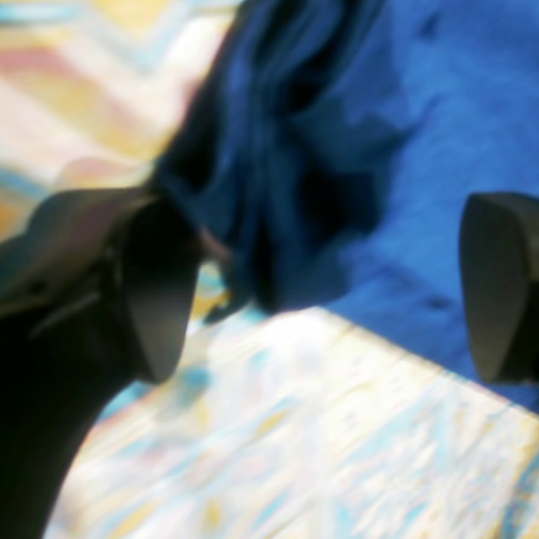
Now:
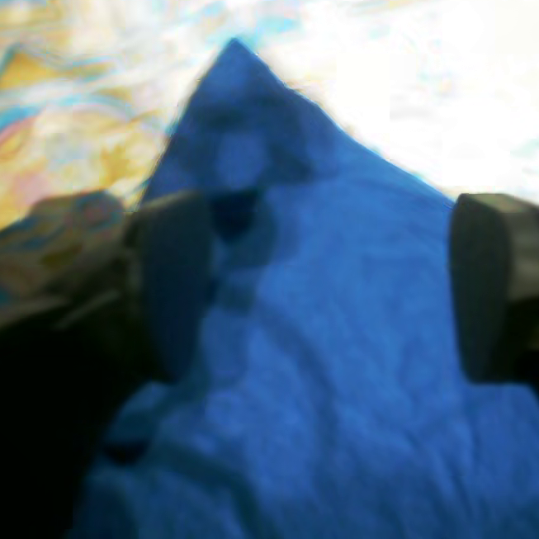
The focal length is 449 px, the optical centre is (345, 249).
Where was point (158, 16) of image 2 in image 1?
out of view
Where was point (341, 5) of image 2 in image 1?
out of view
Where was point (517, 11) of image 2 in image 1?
out of view
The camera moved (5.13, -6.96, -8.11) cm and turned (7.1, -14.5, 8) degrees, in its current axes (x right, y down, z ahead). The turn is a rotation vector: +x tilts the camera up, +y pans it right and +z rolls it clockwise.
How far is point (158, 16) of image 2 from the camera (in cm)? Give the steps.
Match in image 1: out of view, so can't triangulate
Depth ≈ 18.5 cm
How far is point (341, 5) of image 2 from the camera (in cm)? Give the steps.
Match in image 1: out of view, so can't triangulate
Depth ≈ 22.6 cm
